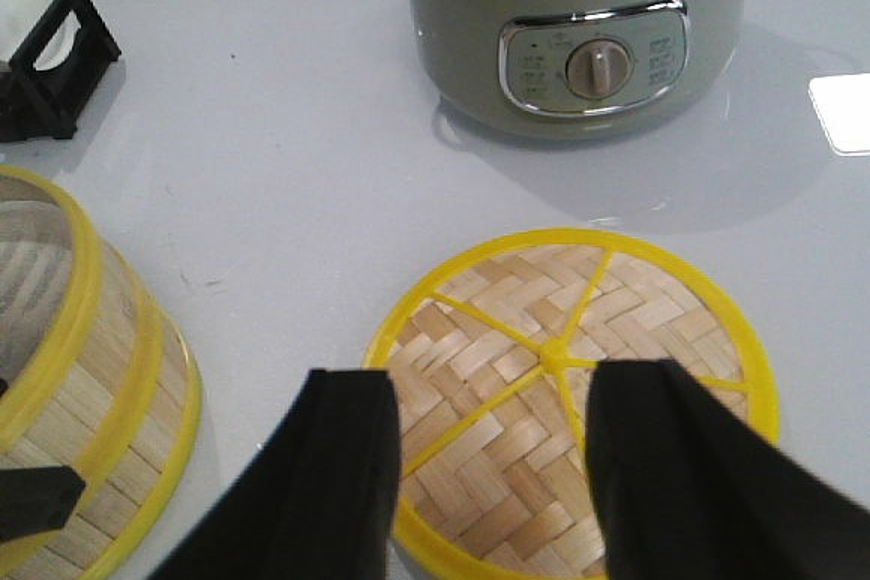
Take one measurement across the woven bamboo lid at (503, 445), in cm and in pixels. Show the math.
Physical span ≈ 22.2 cm
Opposite edges: (399, 541), (695, 269)
Span in the image = sqrt((695 - 399)^2 + (541 - 269)^2) = 402 px
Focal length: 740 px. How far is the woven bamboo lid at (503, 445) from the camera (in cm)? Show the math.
Distance from the camera = focal length * physical span / span in the image = 740 * 22.2 / 402 = 40.9 cm
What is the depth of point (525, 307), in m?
0.416
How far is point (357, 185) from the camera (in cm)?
54.9
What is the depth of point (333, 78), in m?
0.641
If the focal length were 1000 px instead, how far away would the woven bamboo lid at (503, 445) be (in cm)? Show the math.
Distance from the camera = focal length * physical span / span in the image = 1000 * 22.2 / 402 = 55.2 cm
